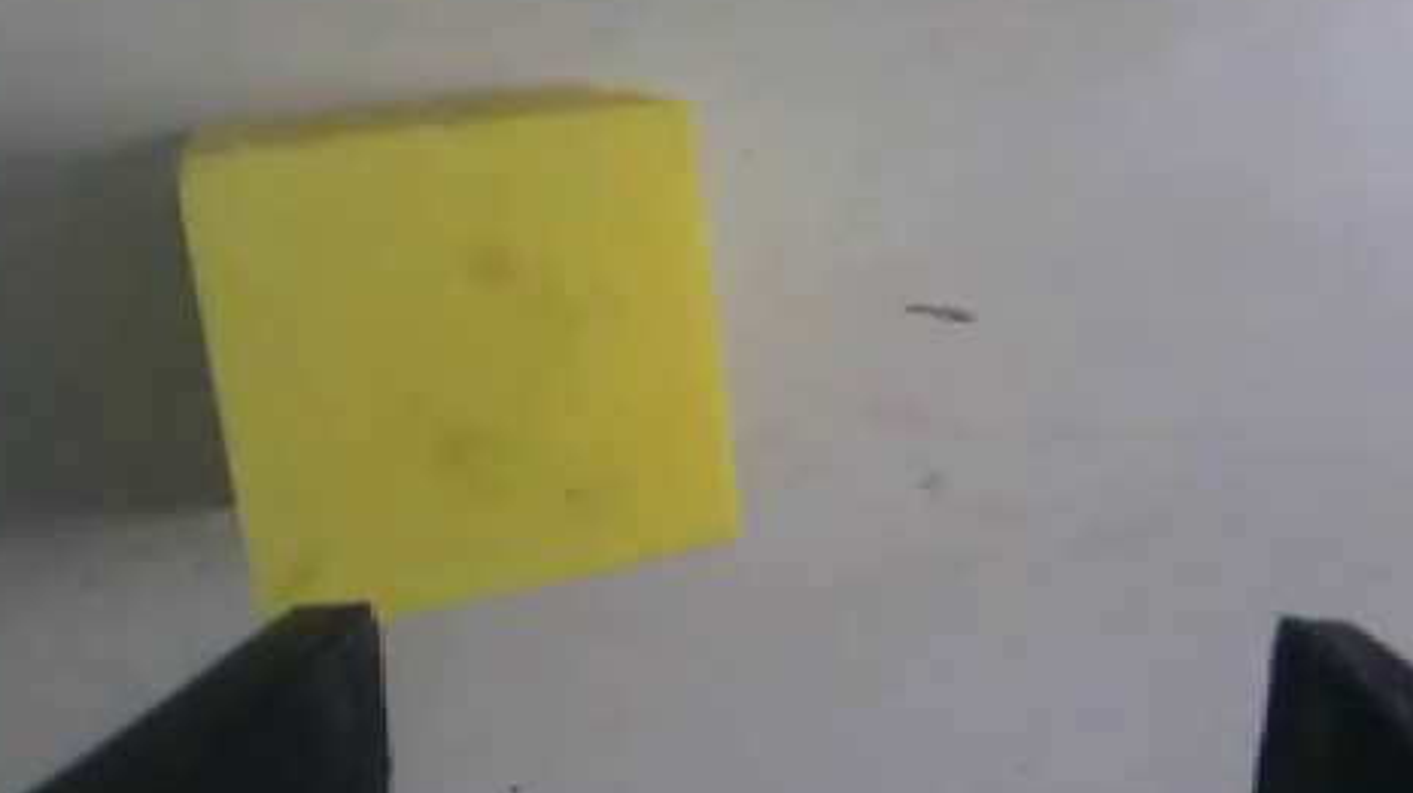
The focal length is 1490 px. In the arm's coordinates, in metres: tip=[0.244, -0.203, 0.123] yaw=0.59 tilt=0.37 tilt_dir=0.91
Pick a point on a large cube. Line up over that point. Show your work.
Large cube: at (457, 302)
Spot straight below the gripper: (629, 440)
Offset right in the image: about -0.020 m
Offset up in the image: about 0.018 m
Image right, in the arm's axes = (cos(yaw), sin(yaw)) = (cos(0.59), sin(0.59)) = (0.831, 0.556)
Image up, in the arm's axes = (-sin(yaw), cos(yaw)) = (-0.556, 0.831)
Move = offset right * image right + offset up * image up = -0.020 * (0.831, 0.556) + 0.018 * (-0.556, 0.831) = (-0.027, 0.004) m
New position = tip + move = (0.244, -0.203) + (-0.027, 0.004) = (0.217, -0.199) m
Length of the move = sqrt((-0.027)^2 + 0.004^2) = 0.027 m
Already lined up (within 0.02 m)? 0.027 >= 0.02, so no
